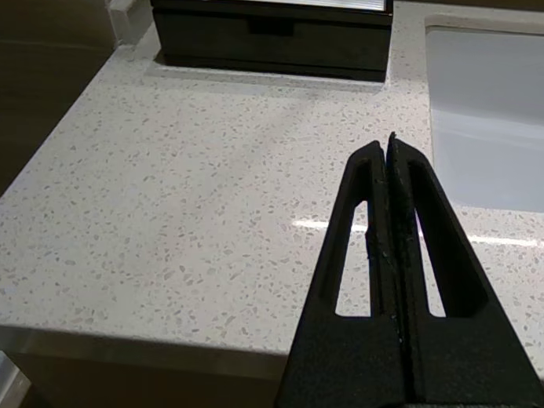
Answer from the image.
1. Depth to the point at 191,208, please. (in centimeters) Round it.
39 centimeters
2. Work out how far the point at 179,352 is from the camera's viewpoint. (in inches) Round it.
13 inches
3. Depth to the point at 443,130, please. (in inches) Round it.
25 inches
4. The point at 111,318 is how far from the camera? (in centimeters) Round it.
33 centimeters
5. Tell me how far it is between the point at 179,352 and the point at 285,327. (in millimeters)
65 millimeters
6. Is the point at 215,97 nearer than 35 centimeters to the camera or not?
no
